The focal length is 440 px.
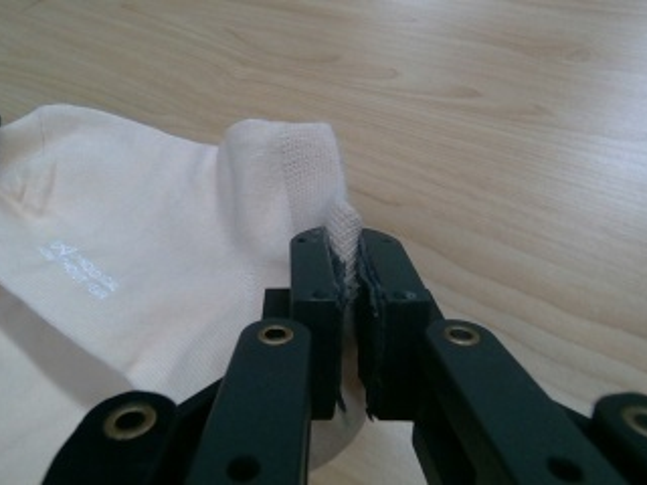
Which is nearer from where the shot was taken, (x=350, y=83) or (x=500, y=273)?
(x=500, y=273)

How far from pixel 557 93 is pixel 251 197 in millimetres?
202

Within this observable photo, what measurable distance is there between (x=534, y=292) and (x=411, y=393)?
0.115 m

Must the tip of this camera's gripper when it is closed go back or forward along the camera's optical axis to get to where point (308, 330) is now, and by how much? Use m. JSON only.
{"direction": "back", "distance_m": 0.042}

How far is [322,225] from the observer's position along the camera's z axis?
0.347 feet

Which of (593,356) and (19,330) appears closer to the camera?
(593,356)

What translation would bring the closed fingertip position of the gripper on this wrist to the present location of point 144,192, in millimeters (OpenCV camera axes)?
(-70, -25, 46)

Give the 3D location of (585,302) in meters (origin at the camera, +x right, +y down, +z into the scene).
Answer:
(0.098, 0.022, 0.167)

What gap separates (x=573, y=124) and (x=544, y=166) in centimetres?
3.6

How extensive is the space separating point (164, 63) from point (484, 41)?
0.212m

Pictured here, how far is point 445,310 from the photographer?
0.170m

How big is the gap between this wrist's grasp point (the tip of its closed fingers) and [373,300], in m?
0.033

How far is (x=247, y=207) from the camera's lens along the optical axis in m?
0.118

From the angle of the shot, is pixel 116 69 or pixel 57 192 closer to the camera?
pixel 57 192

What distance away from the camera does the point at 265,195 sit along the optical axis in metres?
0.116

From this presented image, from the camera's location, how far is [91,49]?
323mm

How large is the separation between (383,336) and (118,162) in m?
0.137

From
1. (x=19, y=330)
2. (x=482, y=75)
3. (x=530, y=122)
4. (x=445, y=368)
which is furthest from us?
(x=482, y=75)

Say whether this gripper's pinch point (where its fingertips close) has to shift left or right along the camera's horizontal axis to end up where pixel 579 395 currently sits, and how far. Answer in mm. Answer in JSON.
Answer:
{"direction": "right", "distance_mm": 80}

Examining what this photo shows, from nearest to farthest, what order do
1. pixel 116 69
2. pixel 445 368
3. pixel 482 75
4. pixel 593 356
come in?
pixel 445 368 → pixel 593 356 → pixel 482 75 → pixel 116 69

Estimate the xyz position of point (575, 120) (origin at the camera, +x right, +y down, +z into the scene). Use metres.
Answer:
(0.128, -0.062, 0.227)

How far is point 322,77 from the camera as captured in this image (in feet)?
0.887

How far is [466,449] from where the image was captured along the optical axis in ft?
0.185

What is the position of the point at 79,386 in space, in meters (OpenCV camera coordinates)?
(-0.092, 0.055, 0.161)

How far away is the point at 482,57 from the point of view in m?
0.268

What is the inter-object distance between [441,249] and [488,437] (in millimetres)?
141

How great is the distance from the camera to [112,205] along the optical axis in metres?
0.160
